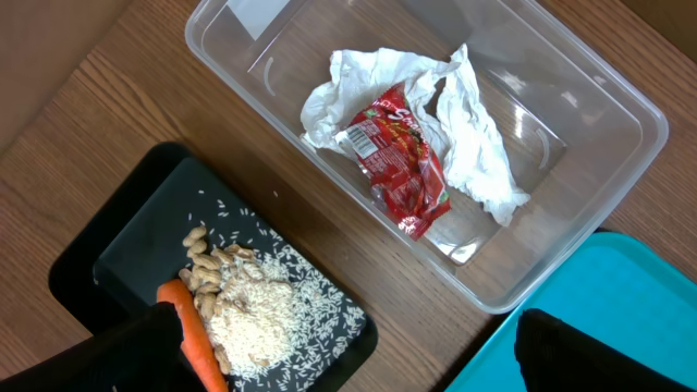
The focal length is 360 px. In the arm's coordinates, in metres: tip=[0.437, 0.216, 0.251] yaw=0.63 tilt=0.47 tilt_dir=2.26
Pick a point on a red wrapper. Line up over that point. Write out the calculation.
Red wrapper: at (402, 166)
Going straight down, the gripper lands at: (356, 235)
Gap right in the picture: about 0.041 m
Gap up in the picture: about 0.064 m
Picture right, in the arm's axes = (cos(yaw), sin(yaw)) = (cos(0.63), sin(0.63)) = (0.808, 0.589)
Picture up, in the arm's axes = (-sin(yaw), cos(yaw)) = (-0.589, 0.808)
Move = gap right * picture right + gap up * picture up = 0.041 * (0.808, 0.589) + 0.064 * (-0.589, 0.808) = (-0.005, 0.076) m
Goal = tip + move = (0.437, 0.216) + (-0.005, 0.076) = (0.432, 0.292) m
Distance to move = sqrt((-0.005)^2 + 0.076^2) = 0.076 m
Already lined up (within 0.02 m)? 0.076 >= 0.02, so no
